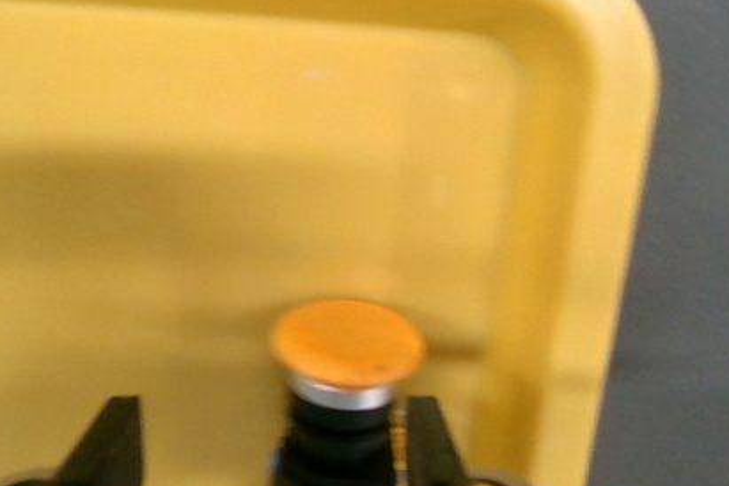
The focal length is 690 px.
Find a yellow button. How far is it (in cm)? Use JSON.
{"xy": [336, 343], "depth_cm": 17.7}
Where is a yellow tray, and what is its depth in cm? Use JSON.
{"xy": [59, 135], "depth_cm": 19.2}
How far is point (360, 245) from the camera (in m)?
0.20
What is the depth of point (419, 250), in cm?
19.7
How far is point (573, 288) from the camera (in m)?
0.17
